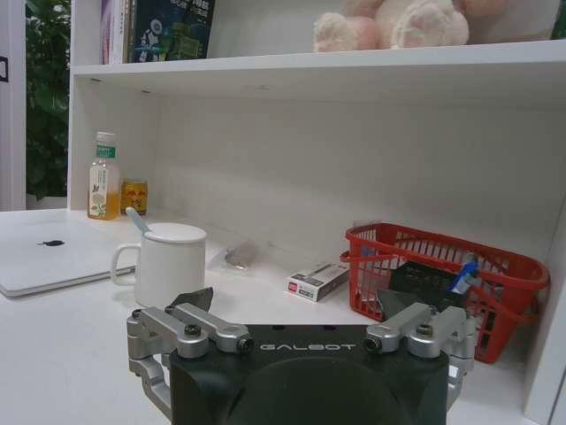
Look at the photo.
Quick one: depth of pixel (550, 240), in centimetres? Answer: approx. 49.9 cm
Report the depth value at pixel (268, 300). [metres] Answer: approx. 0.514 m
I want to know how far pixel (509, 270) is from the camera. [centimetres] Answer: approx. 51.7 cm
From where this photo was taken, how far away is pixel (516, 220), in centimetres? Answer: approx. 52.1 cm
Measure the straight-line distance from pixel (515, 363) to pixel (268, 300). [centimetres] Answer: approx. 32.6 cm
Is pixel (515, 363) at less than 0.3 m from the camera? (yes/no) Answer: no
